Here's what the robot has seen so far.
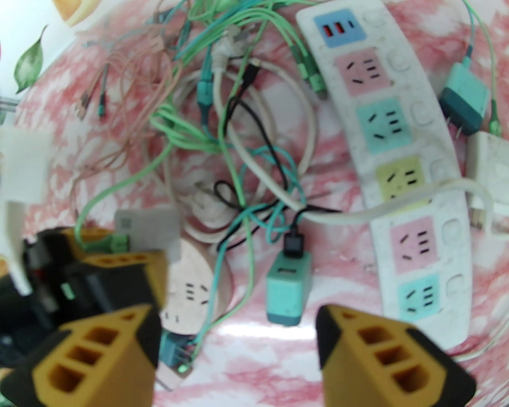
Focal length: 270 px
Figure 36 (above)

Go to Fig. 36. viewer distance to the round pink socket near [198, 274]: 21.3 centimetres.
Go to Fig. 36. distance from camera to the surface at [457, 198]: 13.0 centimetres.
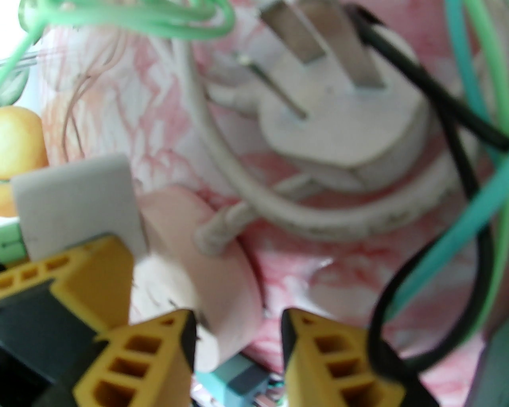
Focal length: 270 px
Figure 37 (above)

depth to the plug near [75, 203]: 8.1 centimetres.
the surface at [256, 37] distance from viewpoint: 7.7 centimetres.
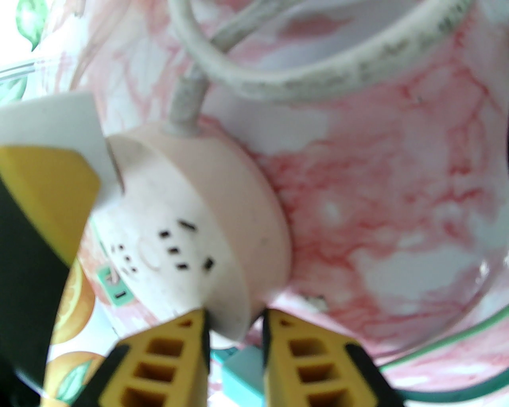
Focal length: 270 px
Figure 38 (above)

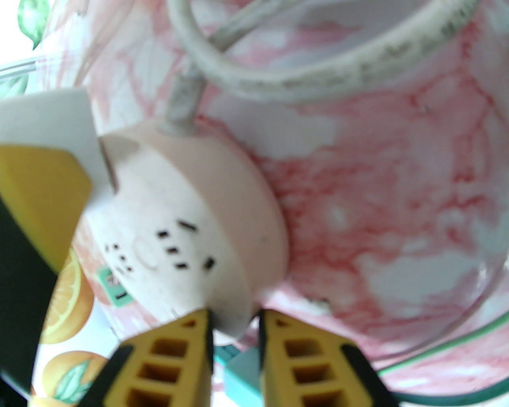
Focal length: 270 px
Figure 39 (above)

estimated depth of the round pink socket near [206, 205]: 6.9 centimetres.
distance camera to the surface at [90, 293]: 56.4 centimetres.
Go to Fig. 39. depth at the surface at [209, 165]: 7.5 centimetres.
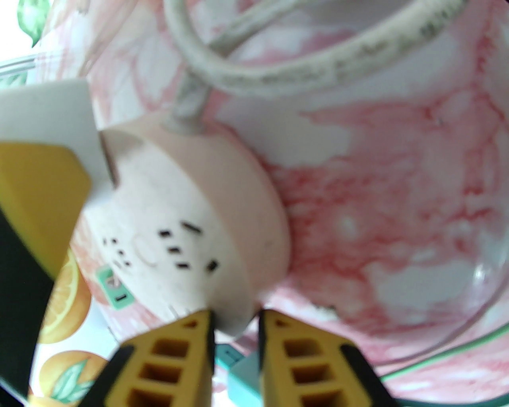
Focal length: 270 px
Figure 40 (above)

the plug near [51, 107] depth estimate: 6.6 centimetres.
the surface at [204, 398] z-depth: 6.1 centimetres.
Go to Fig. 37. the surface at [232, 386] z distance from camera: 11.7 centimetres.
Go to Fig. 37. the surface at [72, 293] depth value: 6.1 centimetres.
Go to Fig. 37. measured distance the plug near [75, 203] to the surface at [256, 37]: 8.4 centimetres.
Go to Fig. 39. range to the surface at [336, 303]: 8.7 centimetres.
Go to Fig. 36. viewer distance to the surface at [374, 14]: 14.7 centimetres.
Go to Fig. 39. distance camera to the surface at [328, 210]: 8.0 centimetres.
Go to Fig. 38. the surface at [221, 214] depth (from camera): 7.1 centimetres.
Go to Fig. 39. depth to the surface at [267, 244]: 8.0 centimetres.
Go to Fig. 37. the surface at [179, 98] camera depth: 11.0 centimetres.
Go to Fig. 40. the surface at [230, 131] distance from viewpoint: 9.7 centimetres.
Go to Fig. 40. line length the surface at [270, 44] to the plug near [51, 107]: 7.4 centimetres.
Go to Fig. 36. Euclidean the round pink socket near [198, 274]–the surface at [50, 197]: 34.2 centimetres.
